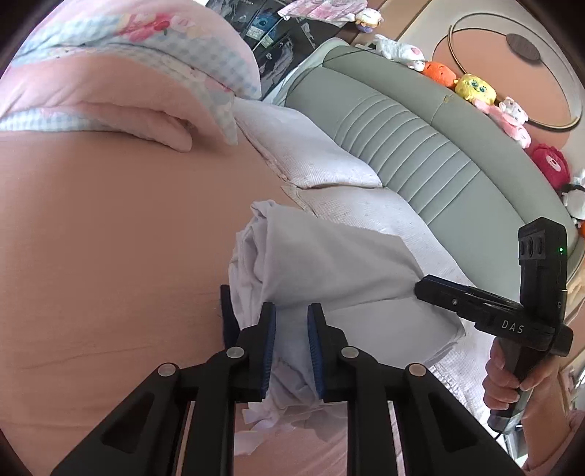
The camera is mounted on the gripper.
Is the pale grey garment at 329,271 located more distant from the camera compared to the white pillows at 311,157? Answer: no
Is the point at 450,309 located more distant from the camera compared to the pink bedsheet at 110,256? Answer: no
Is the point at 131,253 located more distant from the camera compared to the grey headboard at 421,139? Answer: no
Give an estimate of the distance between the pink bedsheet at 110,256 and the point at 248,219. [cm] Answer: around 22.1 cm
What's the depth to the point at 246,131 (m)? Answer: around 0.647 m
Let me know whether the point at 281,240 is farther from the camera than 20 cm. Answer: no
